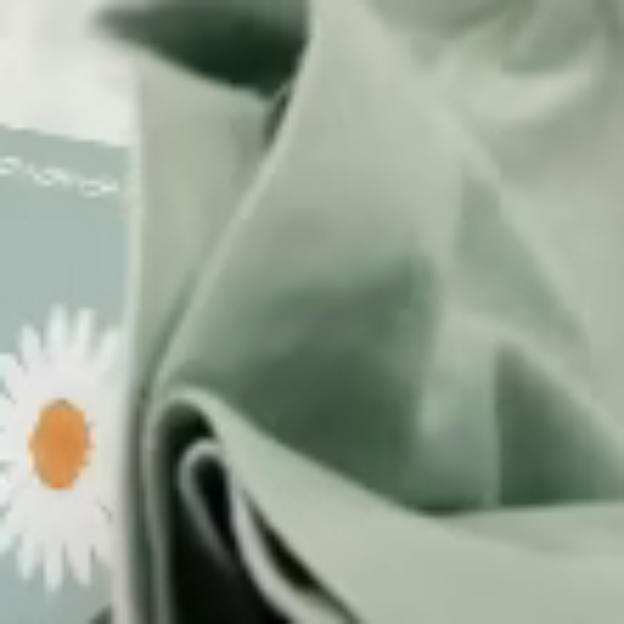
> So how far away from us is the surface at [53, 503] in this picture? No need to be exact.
approximately 55 centimeters
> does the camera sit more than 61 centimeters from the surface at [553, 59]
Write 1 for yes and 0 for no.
0
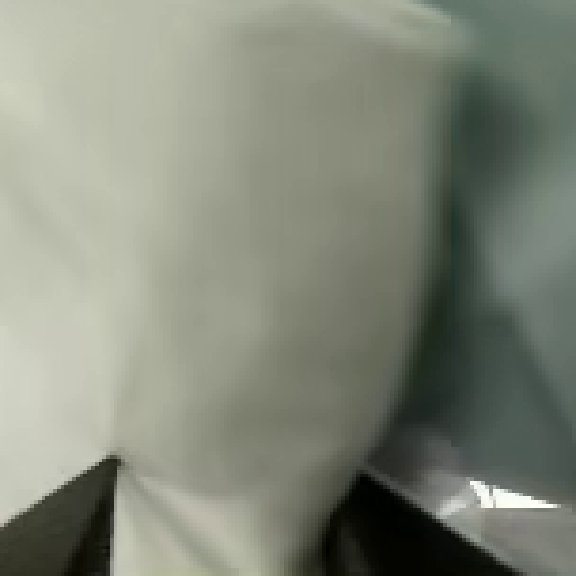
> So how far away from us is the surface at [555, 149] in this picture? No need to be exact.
approximately 11 centimeters
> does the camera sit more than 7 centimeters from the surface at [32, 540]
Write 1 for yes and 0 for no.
1
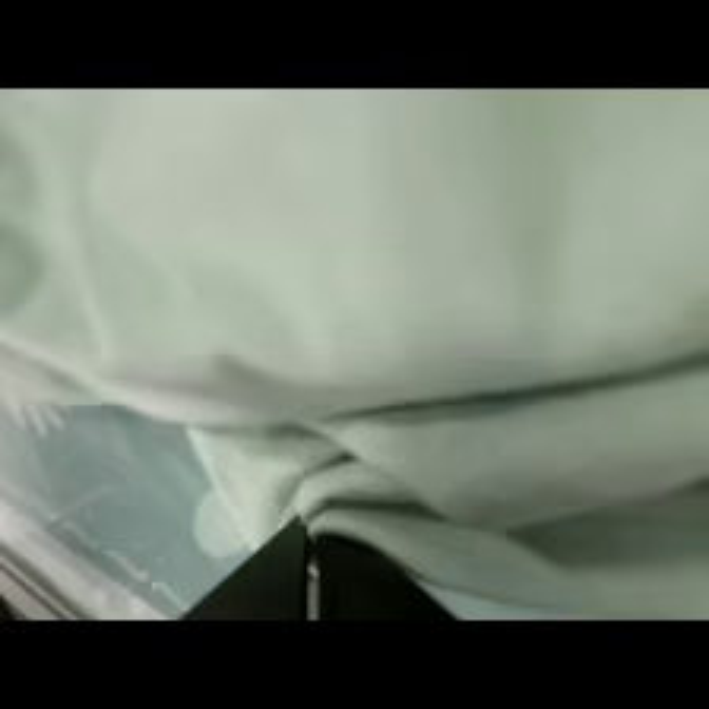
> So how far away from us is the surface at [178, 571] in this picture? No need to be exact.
approximately 32 centimeters
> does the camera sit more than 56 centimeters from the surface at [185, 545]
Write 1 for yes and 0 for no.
0
